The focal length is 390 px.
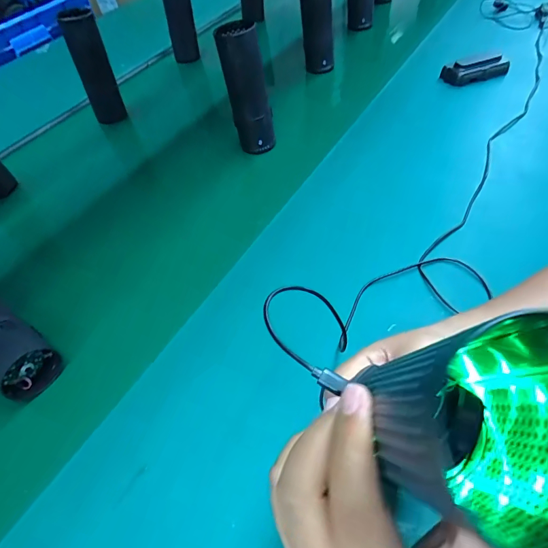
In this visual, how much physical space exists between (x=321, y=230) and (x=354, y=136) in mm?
180

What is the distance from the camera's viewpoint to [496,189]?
1.690 feet

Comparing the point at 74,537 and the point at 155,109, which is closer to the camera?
the point at 74,537

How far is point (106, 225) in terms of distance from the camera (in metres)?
0.718

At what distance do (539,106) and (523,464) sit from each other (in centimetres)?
67.8

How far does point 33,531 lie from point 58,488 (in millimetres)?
32

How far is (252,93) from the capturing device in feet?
1.749

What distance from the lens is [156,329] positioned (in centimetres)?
71.8

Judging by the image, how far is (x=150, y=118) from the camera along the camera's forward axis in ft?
2.907

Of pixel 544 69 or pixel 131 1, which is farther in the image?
pixel 131 1

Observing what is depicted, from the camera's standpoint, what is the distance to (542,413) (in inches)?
4.57

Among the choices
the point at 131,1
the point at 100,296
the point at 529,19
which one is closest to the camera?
the point at 100,296

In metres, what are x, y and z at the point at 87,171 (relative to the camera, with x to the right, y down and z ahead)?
(-0.331, -0.181, 0.691)

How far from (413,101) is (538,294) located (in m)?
0.426

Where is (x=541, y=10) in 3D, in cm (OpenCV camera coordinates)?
(53.4, -52.6, 77.7)

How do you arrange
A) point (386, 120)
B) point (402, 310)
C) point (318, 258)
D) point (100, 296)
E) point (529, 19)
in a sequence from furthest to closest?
1. point (529, 19)
2. point (100, 296)
3. point (386, 120)
4. point (318, 258)
5. point (402, 310)

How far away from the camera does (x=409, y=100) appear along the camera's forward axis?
0.632m

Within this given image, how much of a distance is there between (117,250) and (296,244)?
15.91 inches

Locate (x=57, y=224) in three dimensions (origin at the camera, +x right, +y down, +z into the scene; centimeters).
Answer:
(-36.8, -8.4, 66.2)

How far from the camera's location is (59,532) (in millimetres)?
305

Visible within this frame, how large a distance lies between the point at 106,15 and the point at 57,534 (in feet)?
4.926

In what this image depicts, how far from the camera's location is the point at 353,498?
13.0 centimetres

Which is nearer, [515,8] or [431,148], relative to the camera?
[431,148]
